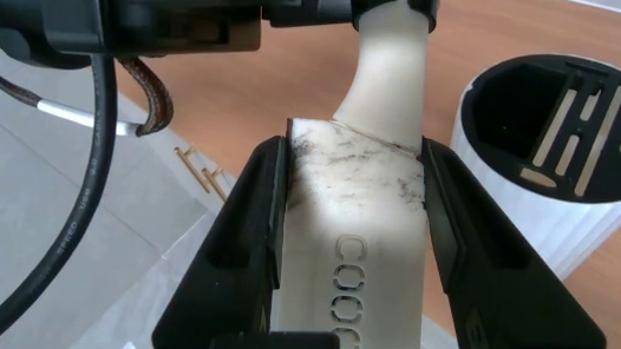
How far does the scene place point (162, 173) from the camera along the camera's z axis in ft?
3.929

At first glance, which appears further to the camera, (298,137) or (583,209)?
(583,209)

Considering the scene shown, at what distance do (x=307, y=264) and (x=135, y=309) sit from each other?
56.24 inches

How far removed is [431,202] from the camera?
0.119m

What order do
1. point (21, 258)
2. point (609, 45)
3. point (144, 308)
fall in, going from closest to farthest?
point (609, 45)
point (21, 258)
point (144, 308)

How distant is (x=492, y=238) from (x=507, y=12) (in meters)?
0.747

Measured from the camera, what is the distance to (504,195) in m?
0.258

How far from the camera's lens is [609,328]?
0.363 m

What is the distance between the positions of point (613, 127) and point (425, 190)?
231mm

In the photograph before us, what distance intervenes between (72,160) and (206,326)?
1.080 meters

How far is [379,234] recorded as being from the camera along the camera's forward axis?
0.393 feet

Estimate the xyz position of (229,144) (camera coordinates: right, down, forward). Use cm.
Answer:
(-12.7, -4.7, 61.2)

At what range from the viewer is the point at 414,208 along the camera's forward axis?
0.124m

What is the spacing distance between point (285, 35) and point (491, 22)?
1.295 ft

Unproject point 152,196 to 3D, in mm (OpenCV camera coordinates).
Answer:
(-485, 67, 1211)

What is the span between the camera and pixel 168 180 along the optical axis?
1224 millimetres

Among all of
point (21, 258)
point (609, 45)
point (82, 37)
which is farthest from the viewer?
point (21, 258)

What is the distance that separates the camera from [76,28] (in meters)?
0.111

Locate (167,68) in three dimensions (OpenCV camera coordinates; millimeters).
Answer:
(-288, -212, 779)

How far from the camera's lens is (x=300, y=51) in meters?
0.736

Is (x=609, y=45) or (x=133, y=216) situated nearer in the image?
(x=609, y=45)

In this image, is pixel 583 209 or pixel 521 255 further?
pixel 583 209

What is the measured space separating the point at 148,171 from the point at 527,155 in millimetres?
1081
